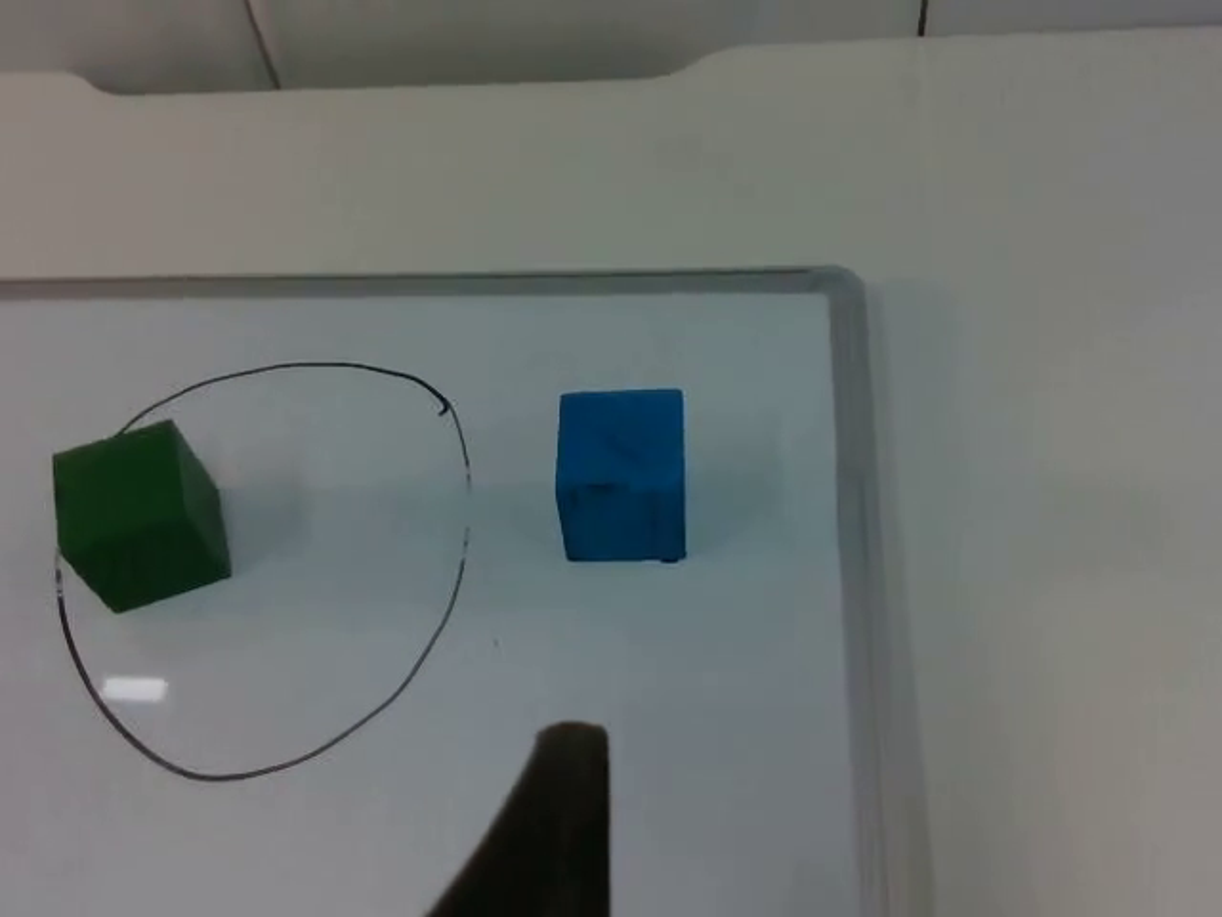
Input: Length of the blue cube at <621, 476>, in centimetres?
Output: 6.8
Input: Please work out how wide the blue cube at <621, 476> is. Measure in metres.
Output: 0.048
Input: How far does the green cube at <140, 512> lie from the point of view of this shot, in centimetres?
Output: 44.6
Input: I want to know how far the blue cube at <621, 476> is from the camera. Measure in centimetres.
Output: 43.6
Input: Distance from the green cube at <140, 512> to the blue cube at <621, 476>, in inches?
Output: 7.2
